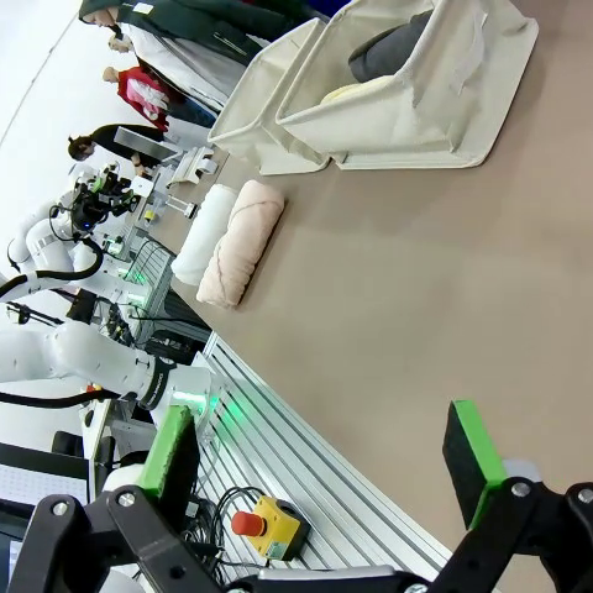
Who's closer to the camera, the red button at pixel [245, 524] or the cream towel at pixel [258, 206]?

The red button.

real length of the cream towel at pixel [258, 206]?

209mm.

